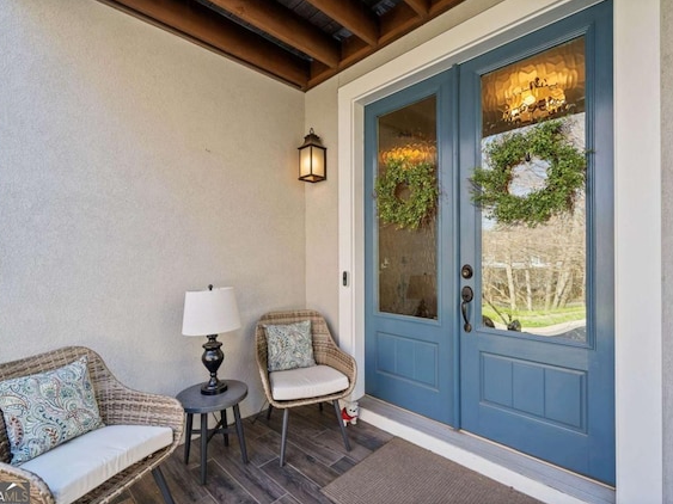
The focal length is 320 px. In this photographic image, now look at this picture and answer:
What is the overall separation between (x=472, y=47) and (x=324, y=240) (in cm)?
181

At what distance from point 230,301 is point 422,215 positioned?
4.95ft

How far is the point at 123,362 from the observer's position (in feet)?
6.71

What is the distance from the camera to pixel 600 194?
170cm

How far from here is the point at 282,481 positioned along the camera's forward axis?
188 centimetres

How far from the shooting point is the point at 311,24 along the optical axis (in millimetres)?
2578

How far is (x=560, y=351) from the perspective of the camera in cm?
182

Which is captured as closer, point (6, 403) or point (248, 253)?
point (6, 403)

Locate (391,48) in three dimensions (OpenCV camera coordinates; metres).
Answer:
(0.43, -1.59, 2.50)

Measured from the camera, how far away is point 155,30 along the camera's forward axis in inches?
88.5

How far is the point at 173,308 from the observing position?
227cm

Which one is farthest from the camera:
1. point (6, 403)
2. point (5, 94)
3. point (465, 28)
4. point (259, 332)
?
point (259, 332)

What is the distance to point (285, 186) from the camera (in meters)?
2.97

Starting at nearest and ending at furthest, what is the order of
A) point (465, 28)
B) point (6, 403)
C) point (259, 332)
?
point (6, 403), point (465, 28), point (259, 332)

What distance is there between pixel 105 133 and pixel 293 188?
1.47m

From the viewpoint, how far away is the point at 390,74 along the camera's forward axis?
2463 millimetres

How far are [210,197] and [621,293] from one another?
2.59 meters

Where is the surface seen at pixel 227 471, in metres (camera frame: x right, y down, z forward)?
(-0.67, 1.36, 1.98)

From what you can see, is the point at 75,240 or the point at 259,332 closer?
the point at 75,240

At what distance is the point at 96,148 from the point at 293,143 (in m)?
1.57

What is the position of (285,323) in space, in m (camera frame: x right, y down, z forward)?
(-0.44, 0.62, 2.77)

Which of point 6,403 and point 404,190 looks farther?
point 404,190

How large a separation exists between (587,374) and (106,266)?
113 inches
